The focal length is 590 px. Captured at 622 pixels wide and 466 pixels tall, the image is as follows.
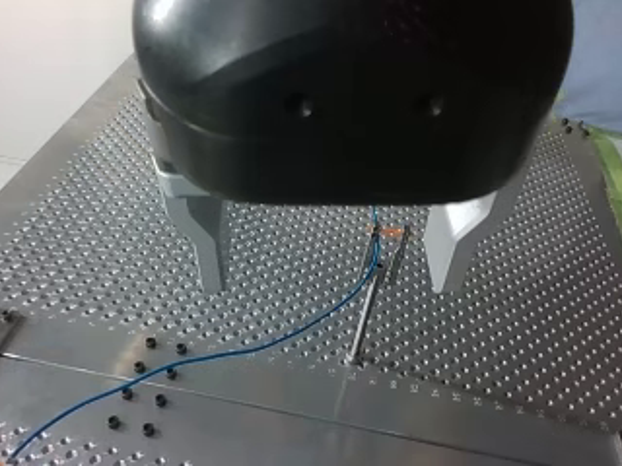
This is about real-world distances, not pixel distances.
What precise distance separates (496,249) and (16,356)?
0.559m

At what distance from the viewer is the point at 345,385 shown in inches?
21.88

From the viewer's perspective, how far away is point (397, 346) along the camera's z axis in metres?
0.604

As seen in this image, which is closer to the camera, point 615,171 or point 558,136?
point 615,171

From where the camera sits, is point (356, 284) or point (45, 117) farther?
point (45, 117)

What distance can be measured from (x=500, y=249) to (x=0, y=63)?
1.536 meters

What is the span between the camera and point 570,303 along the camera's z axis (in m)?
0.691

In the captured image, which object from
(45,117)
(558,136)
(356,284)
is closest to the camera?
(356,284)

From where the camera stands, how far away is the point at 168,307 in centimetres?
60.3

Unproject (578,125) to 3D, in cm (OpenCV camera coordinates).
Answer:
(46.7, -18.8, 106.6)

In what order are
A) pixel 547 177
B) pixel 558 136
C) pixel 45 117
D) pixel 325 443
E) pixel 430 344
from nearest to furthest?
pixel 325 443, pixel 430 344, pixel 547 177, pixel 558 136, pixel 45 117

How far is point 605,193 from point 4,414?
831 millimetres

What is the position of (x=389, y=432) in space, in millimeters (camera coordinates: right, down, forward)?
(70, 177, 523)

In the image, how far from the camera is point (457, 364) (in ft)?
1.958

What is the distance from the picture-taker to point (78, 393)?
510 millimetres

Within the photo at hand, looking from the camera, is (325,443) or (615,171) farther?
(615,171)

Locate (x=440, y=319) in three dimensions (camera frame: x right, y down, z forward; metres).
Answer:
(0.140, 0.094, 0.643)

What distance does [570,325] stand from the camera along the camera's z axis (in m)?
0.664

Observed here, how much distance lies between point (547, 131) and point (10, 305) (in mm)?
874

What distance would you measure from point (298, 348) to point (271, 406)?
0.075 m

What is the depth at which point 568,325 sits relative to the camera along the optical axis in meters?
0.663

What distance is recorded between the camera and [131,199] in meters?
0.737

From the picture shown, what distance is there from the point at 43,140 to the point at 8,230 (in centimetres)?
130.0
